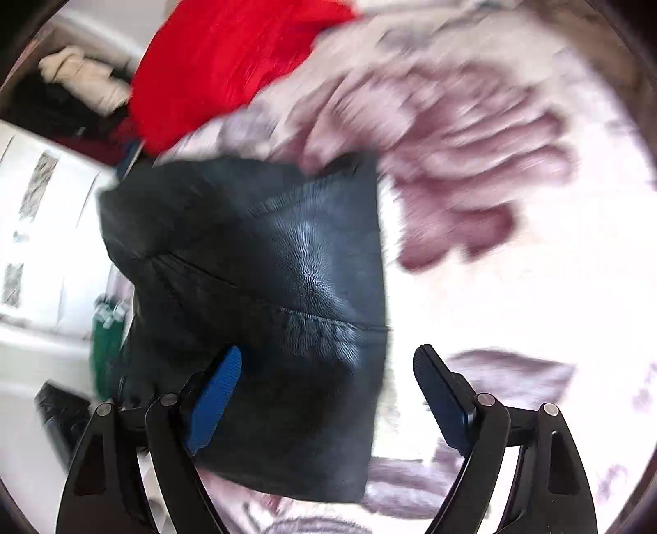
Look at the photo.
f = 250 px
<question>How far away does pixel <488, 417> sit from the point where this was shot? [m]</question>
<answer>Approximately 0.064 meters.</answer>
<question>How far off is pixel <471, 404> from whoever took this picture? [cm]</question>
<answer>I'd estimate 7.3 centimeters.</answer>
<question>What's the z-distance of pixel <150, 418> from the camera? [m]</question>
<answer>That's 0.062 meters.</answer>
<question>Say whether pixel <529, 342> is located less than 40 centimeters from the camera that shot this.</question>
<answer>yes</answer>
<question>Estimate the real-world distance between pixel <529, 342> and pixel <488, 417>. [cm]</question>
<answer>Estimated: 18.5 centimeters.</answer>
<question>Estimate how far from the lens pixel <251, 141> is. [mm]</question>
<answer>I'd say 404 millimeters.</answer>
